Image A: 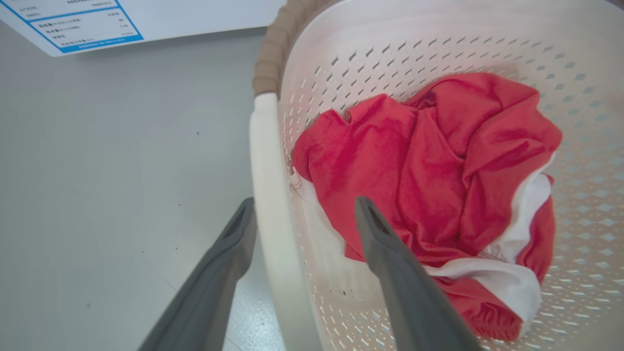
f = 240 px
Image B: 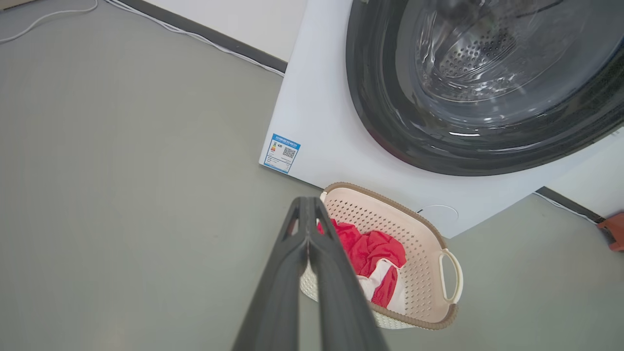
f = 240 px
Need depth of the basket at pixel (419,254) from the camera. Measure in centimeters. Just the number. 54.4
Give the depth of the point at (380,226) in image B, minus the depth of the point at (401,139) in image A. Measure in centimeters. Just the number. 36.6
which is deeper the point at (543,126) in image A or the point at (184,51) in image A point at (184,51) in image A
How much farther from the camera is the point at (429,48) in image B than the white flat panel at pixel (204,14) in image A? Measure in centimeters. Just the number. 20.3
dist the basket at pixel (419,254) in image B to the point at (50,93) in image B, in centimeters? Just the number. 100.6
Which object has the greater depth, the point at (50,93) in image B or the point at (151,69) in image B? point at (151,69) in image B
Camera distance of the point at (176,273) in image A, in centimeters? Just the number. 20.3
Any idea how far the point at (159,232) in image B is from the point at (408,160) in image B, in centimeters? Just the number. 52.8
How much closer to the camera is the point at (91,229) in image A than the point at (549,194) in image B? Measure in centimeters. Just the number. 91.8
